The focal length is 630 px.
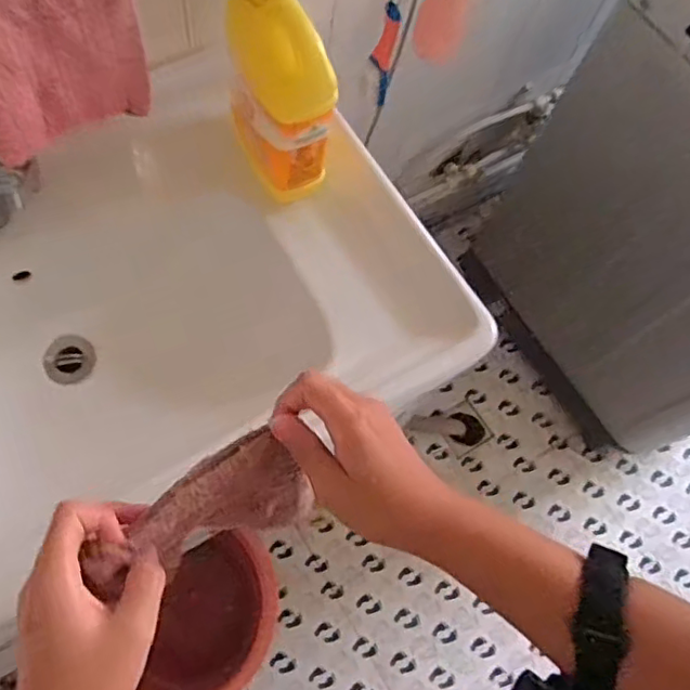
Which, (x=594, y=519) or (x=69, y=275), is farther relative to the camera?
(x=594, y=519)

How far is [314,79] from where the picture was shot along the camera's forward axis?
538mm

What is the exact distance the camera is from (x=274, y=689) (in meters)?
1.150

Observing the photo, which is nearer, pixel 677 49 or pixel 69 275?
pixel 69 275

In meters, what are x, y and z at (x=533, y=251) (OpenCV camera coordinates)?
(0.372, -0.186, 1.282)

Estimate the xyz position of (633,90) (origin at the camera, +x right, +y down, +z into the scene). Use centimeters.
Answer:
(40.6, -36.1, 91.9)

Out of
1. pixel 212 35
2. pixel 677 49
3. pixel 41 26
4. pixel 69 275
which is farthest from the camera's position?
pixel 677 49

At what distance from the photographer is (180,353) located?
0.801 metres

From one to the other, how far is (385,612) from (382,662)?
0.085 metres

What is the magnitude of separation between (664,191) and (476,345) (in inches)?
21.81

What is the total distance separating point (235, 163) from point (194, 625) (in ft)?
2.815

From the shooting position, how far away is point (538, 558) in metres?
0.386

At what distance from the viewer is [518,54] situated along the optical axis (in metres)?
1.139

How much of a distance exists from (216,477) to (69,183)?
440 mm

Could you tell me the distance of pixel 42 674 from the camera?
0.321m

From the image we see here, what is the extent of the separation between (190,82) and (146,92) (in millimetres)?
109

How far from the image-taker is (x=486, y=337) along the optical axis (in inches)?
25.55

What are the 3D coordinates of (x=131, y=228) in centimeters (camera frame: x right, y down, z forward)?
(-25.4, -13.9, 72.8)

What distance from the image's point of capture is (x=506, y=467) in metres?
1.343

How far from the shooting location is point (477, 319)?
0.645 metres

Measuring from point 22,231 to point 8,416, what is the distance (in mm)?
216

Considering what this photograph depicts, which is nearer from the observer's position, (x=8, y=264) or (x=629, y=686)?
(x=629, y=686)

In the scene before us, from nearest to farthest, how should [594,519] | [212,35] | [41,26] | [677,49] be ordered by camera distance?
1. [41,26]
2. [212,35]
3. [677,49]
4. [594,519]
